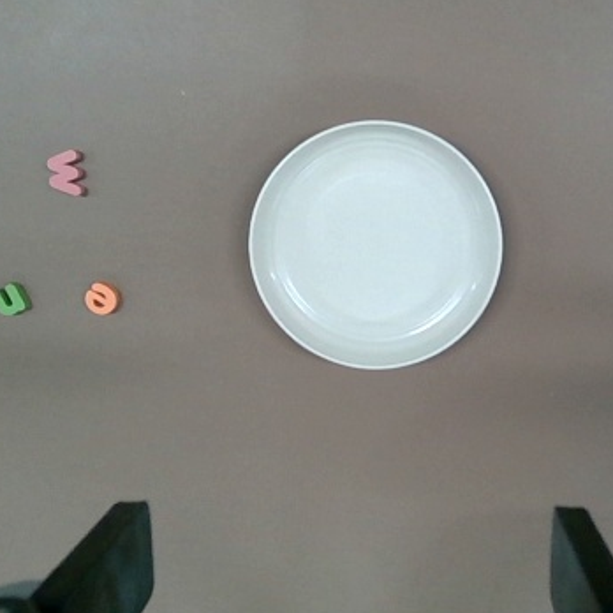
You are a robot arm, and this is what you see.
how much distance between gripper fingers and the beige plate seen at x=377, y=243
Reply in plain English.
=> Around 40.0 centimetres, I'd say.
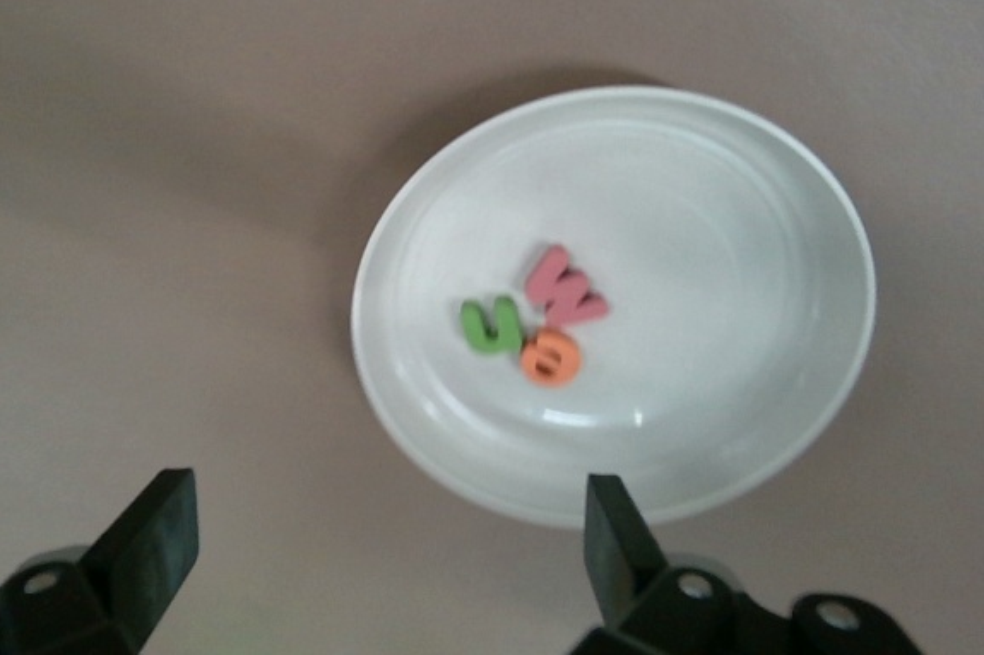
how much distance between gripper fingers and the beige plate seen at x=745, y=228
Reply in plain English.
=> Around 17.0 centimetres, I'd say.
